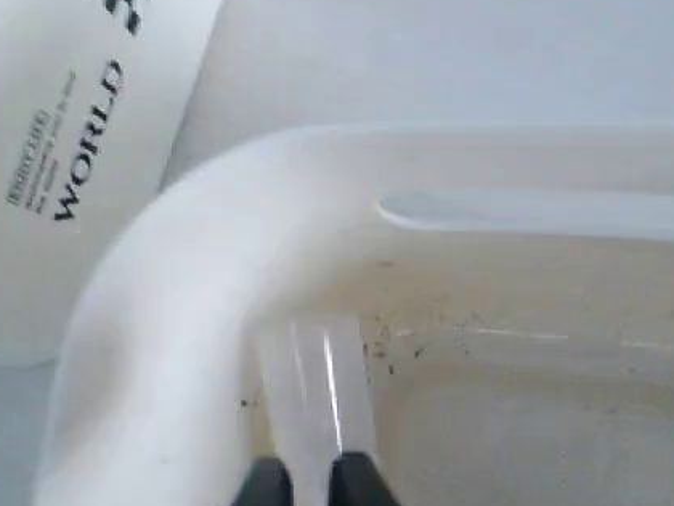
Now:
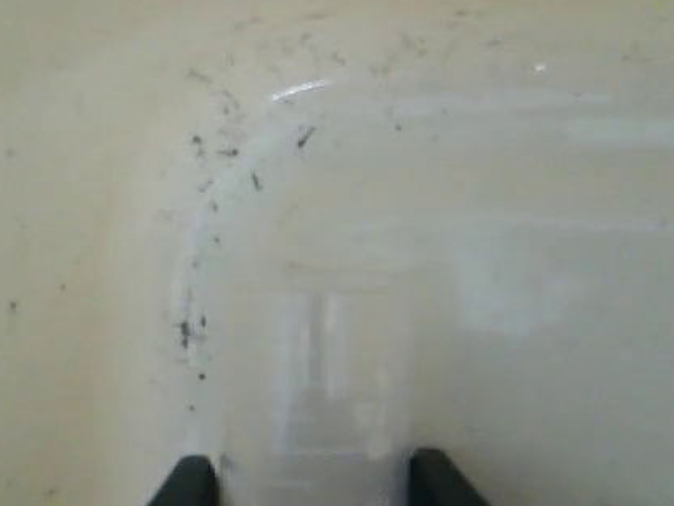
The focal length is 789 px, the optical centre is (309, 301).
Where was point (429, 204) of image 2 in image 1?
[488, 403]
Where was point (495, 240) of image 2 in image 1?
[517, 421]
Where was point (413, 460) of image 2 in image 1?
on the gripper
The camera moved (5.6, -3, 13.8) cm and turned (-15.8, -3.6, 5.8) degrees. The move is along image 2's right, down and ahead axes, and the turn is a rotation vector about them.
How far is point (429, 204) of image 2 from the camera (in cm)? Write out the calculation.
Match in image 1: (488, 403)
Lens distortion: small
Corrected for the turn = (488, 403) rotated by (15.8, 3.6, -5.8) degrees = (541, 162)
Shift in x = 541 − 429 = 112 px
Pixels from centre = 541 − 309 = 232 px
Depth = (focal length × move right − pixels from centre × move ahead) ÷ shift = (789 × 5.6 − 232 × 13.8) ÷ 112 = (4418.4 − 3201.6) ÷ 112 = 1216.8 ÷ 112 = 10.9 cm
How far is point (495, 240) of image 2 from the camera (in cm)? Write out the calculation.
Match in image 1: (517, 421)
Lens distortion: small
Corrected for the turn = (517, 421) rotated by (15.8, 3.6, -5.8) degrees = (571, 178)
Shift in x = 571 − 495 = 76 px
Pixels from centre = 571 − 309 = 262 px
Depth = (focal length × move right − pixels from centre × move ahead) ÷ shift = (789 × 5.6 − 262 × 13.8) ÷ 76 = (4418.4 − 3615.6) ÷ 76 = 802.8 ÷ 76 = 10.6 cm
